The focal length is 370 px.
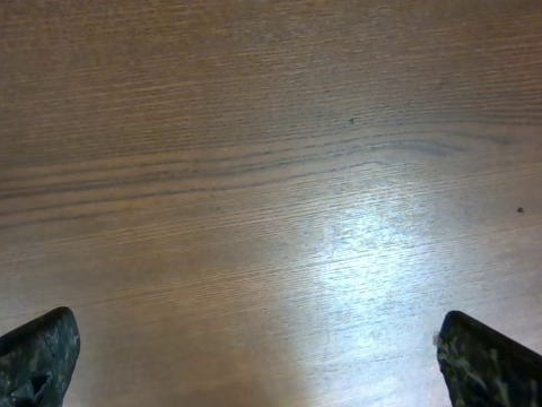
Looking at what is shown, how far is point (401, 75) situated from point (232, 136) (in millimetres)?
114

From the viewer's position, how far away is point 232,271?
26.9 centimetres

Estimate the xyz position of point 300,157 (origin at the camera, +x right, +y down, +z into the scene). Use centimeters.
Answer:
(2.0, -3.0, 24.3)

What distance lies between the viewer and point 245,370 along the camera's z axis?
0.314m

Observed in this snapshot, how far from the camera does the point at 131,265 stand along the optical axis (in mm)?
250

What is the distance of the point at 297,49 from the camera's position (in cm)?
21.4

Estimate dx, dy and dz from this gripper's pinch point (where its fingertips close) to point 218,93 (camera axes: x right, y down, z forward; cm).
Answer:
(-2.7, -9.9, 12.0)

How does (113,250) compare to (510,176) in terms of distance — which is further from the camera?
(510,176)

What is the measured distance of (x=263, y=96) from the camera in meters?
0.221

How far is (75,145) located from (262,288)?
0.536 ft

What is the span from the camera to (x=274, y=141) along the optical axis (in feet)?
0.769

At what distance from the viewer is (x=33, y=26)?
0.182m

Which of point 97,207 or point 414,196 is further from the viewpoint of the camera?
point 414,196

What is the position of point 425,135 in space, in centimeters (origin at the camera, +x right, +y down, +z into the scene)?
(10.6, -4.7, 25.5)

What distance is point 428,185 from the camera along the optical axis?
27.2cm

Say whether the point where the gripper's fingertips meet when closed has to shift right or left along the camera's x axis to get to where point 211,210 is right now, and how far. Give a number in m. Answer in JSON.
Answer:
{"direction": "left", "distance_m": 0.036}

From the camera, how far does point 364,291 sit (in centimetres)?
30.3

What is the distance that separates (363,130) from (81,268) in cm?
21.0

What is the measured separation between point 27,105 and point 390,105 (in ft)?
0.711

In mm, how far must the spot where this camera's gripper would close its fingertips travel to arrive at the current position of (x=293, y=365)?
254

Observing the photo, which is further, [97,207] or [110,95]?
[97,207]

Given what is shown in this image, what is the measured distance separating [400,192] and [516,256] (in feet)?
0.456

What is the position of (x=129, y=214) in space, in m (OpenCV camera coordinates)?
(-0.092, 0.007, 0.234)

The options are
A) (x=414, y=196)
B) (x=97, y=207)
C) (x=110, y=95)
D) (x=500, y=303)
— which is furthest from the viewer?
(x=500, y=303)

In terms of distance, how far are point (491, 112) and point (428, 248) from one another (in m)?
0.110

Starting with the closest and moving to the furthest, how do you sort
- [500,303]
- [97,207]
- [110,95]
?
[110,95] → [97,207] → [500,303]

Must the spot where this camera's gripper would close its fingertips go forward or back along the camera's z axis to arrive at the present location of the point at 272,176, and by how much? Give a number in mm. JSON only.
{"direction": "forward", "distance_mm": 149}
